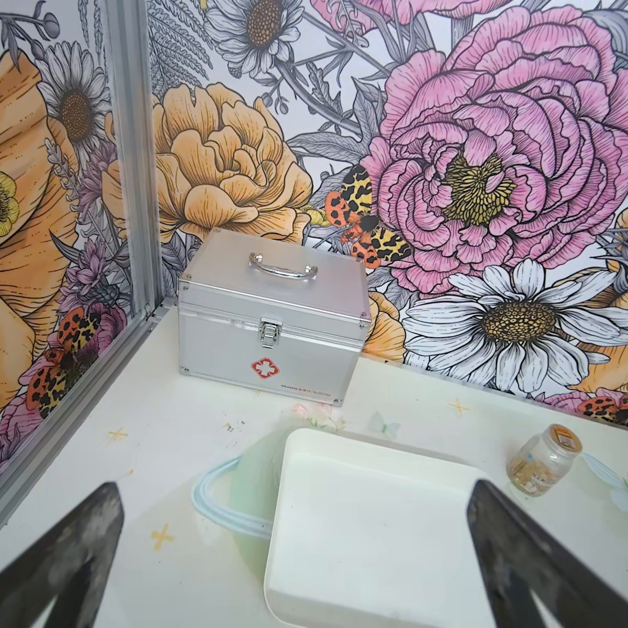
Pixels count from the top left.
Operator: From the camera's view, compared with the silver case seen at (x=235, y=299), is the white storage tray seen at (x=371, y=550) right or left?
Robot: right
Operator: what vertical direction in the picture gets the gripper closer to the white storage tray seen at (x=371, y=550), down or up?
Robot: down
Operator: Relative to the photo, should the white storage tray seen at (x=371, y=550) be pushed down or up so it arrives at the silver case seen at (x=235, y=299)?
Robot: up
